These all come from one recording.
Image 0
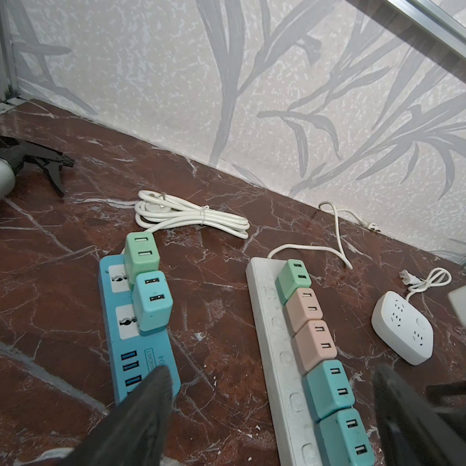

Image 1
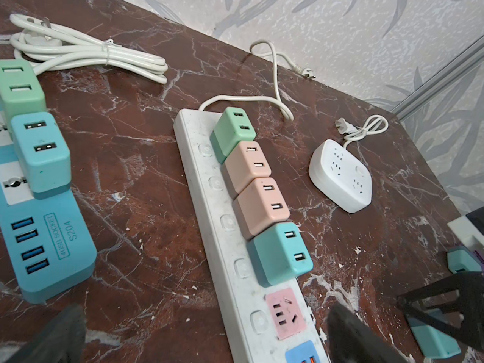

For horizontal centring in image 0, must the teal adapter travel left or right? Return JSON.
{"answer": "left"}

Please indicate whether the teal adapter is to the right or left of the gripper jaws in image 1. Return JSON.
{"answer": "left"}

